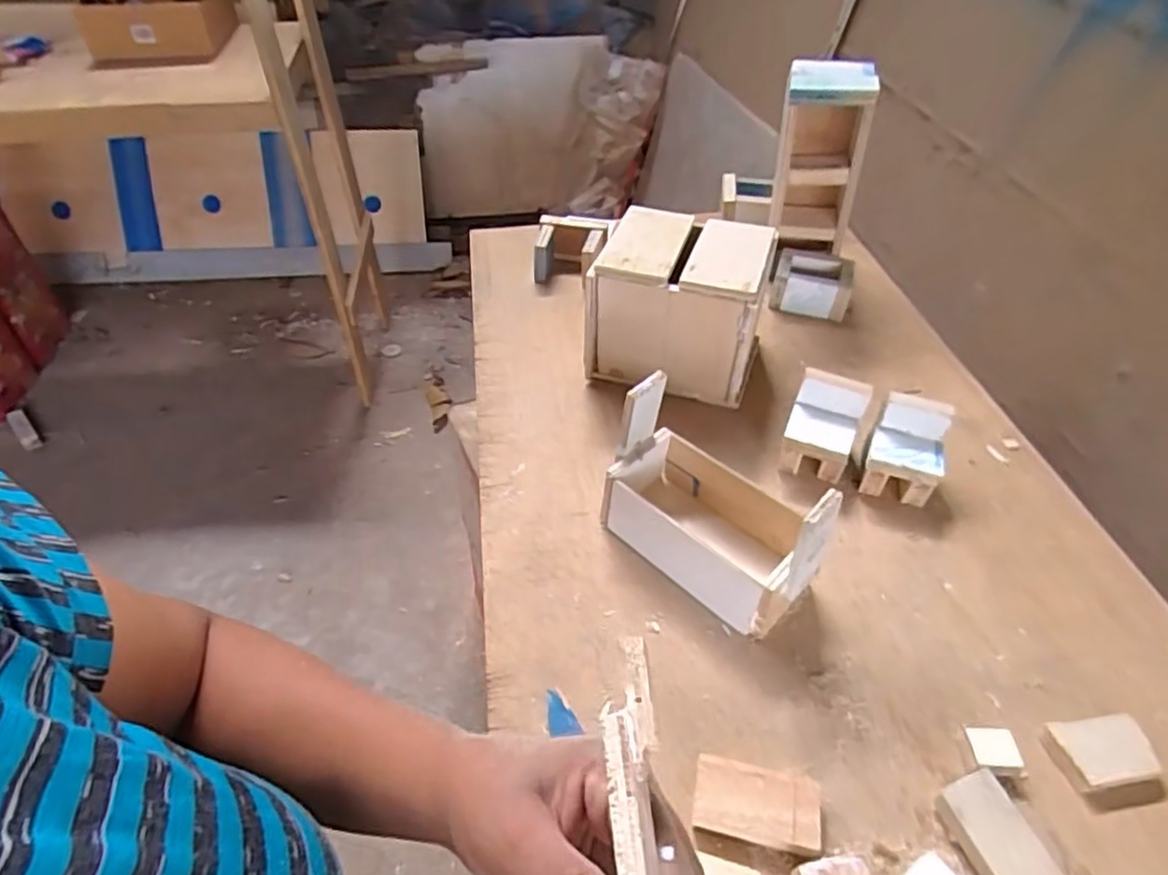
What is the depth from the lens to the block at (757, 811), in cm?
42.4
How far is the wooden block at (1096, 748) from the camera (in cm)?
44.0
